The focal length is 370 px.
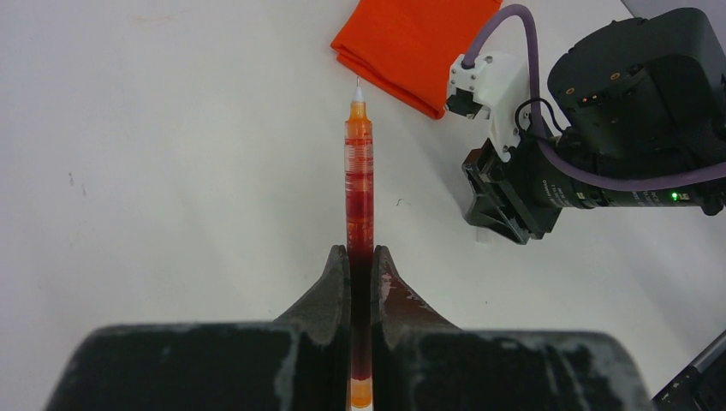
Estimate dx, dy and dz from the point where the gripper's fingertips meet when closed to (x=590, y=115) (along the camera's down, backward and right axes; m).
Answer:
(-0.069, -0.052, 0.124)

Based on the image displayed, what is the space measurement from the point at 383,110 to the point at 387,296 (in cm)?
35.5

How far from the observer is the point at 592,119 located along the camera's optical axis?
203 millimetres

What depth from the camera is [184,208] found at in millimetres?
345

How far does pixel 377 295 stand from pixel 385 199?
0.30 meters

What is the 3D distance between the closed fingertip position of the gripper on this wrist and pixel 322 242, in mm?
217

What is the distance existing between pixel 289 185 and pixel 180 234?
11.0 cm

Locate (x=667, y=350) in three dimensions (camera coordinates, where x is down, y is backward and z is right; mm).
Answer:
(159, -405, 331)

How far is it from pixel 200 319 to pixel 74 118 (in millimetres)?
229

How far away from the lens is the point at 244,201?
1.175 feet

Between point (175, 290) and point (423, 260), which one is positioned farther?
point (423, 260)

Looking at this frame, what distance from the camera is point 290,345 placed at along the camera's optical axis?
0.04 m

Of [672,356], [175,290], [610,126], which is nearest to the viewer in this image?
[610,126]

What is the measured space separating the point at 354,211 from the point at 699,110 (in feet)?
0.61

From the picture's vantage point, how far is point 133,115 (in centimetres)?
36.2

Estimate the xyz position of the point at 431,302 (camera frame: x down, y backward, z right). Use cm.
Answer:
(9.5, -36.6, 6.2)

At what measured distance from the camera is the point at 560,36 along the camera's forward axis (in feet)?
1.70

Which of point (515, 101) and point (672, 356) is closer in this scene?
point (515, 101)

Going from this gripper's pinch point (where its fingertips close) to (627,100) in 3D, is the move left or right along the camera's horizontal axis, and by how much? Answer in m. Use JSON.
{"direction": "right", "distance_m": 0.134}

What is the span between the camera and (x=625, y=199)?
240 millimetres

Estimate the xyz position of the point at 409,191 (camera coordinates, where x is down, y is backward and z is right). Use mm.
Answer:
(-17, -398, 44)

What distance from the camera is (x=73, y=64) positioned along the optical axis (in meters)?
0.36

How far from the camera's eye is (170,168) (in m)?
0.35

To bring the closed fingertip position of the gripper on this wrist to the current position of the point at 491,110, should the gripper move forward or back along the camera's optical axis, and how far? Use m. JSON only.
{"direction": "forward", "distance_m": 0.113}

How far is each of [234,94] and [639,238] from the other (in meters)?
0.50

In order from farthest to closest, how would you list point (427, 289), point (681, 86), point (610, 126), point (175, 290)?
point (427, 289)
point (175, 290)
point (610, 126)
point (681, 86)

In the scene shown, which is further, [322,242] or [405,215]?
[405,215]
